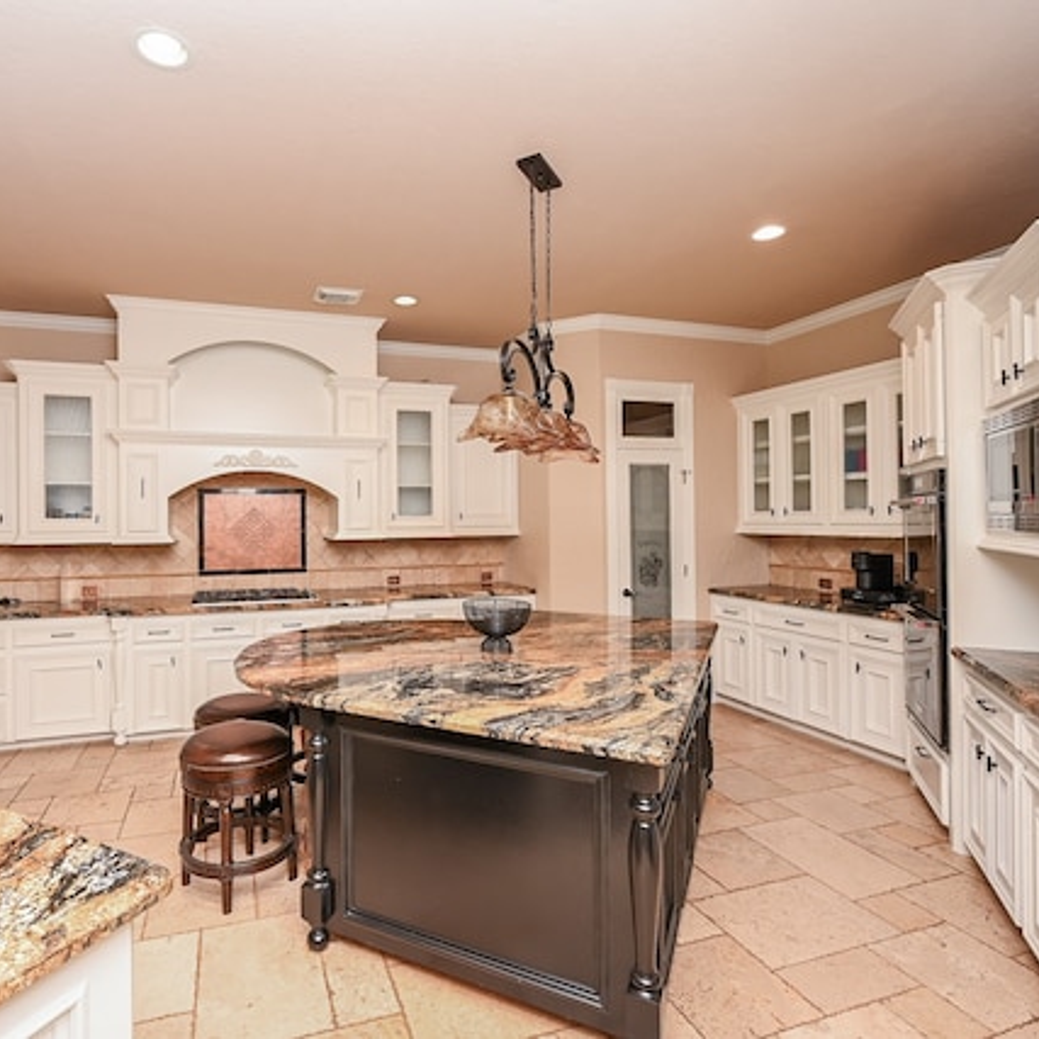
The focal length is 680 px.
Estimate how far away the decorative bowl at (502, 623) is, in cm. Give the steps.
Edges: (463, 612), (532, 612)
Actual size ≈ 28.3 cm
Size in pixels = 532 − 463 = 69 px
Distance = focal length × actual size / size in pixels = 680 × 28.3 / 69 = 278.9 cm
